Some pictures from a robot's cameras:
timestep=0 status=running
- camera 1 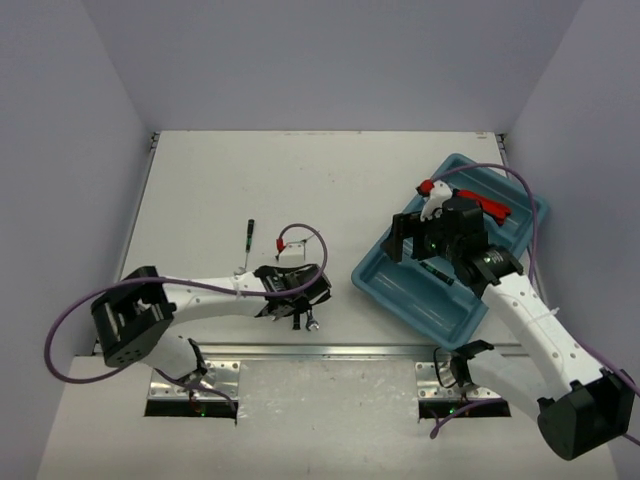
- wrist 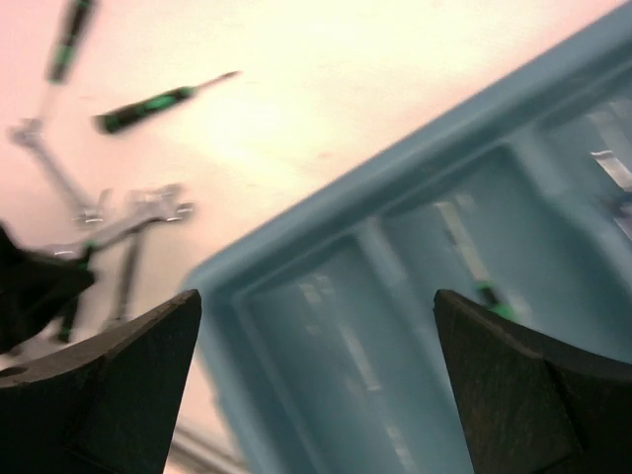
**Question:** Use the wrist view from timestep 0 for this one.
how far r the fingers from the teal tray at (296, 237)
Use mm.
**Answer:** 107mm.

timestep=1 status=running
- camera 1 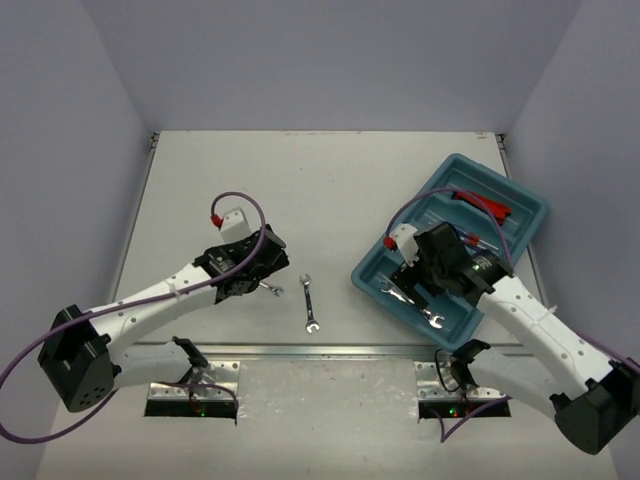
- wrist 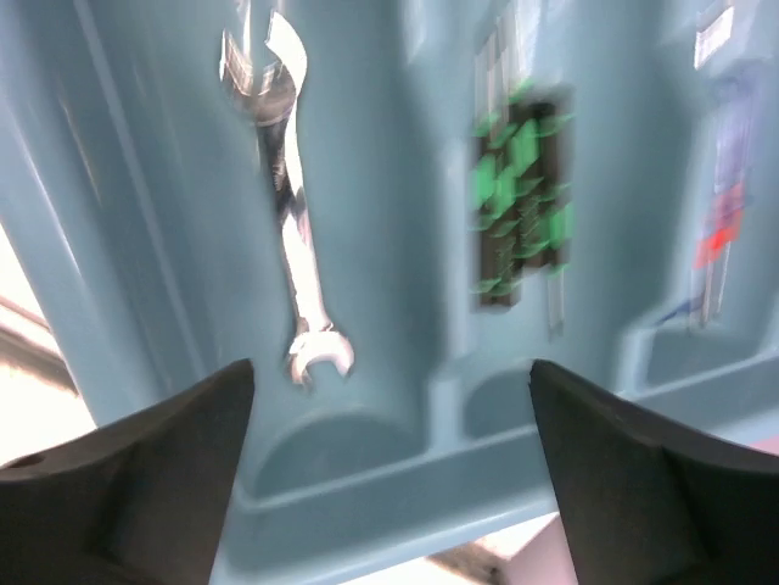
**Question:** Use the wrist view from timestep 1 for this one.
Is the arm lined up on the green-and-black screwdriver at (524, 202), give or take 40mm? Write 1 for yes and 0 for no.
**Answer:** 0

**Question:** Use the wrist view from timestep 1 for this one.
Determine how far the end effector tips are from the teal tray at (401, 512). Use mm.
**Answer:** 129mm.

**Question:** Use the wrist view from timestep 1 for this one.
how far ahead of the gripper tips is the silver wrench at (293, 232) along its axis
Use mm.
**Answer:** 100mm.

